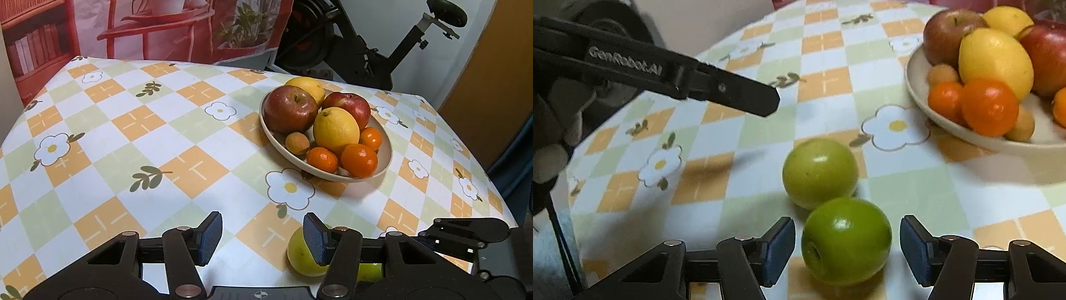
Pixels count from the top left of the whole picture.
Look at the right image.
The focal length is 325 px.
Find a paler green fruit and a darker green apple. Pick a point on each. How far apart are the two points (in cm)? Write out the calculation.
Paler green fruit: pixel (819, 172), depth ≈ 18.7 cm
Darker green apple: pixel (847, 241), depth ≈ 12.9 cm
Offset across the image ≈ 2.8 cm
Depth offset = 18.7 - 12.9 = 5.8 cm
Straight-line distance = √(offset across the image² + depth offset²) = √(2.8² + 5.8²) = 6.4 cm
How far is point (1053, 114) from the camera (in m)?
0.21
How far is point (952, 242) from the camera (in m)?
0.10
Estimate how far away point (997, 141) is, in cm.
18.7
